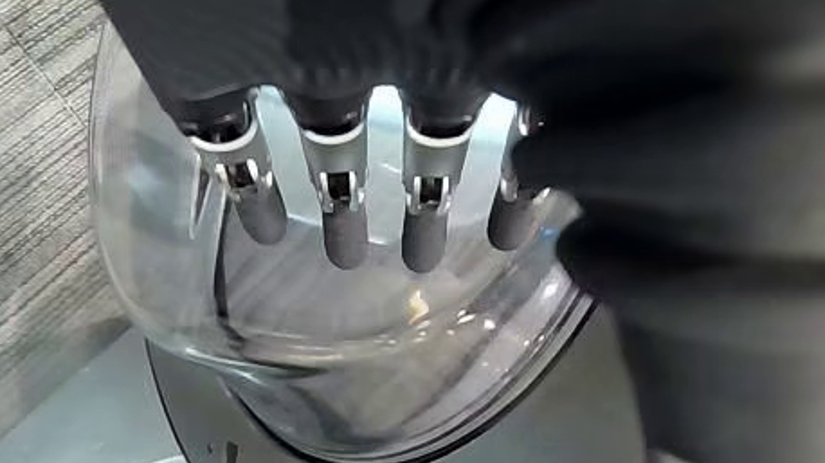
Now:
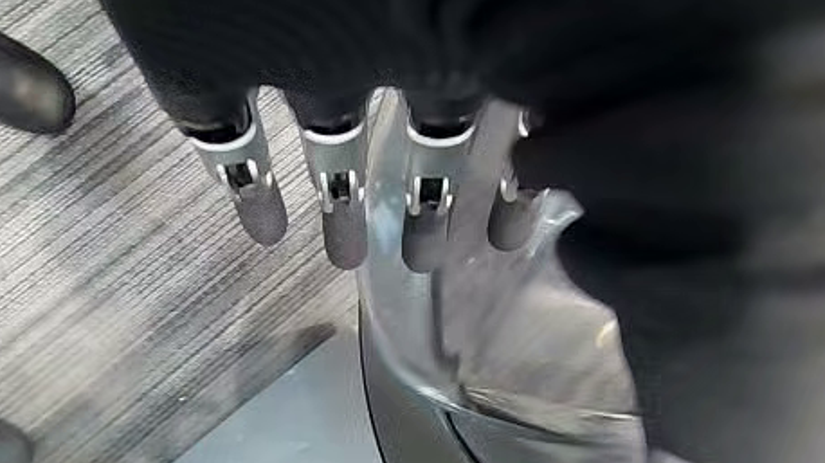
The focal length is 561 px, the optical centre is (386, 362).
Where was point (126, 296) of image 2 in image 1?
out of view
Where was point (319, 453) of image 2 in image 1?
[117, 448]
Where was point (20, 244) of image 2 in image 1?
out of view
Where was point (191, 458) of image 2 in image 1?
out of view
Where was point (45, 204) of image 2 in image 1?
out of view
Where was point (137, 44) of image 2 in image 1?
on the gripper
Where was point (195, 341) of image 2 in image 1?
out of view
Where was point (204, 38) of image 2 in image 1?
on the gripper
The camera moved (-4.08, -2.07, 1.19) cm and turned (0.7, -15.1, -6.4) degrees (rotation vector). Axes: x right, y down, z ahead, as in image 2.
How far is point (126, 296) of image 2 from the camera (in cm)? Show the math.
Match in image 1: out of view, so can't triangulate
Estimated depth ~ 56.0 cm
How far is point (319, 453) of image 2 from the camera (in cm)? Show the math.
Match in image 1: (117, 448)
Lens distortion: small
Without the rotation = (117, 448) rotated by (-0.7, 15.1, 6.4) degrees = (274, 427)
Shift in x = 274 - 319 = -45 px
Pixels from centre = 274 - 386 = -112 px
Depth = (focal length * move right - pixels from centre * move ahead) / shift = (561 * (-4.08) - (-112) * 1.19) / (-45) = (-2288.88 - (-133.28)) / (-45) = -2155.6 / (-45) = 47.9 cm
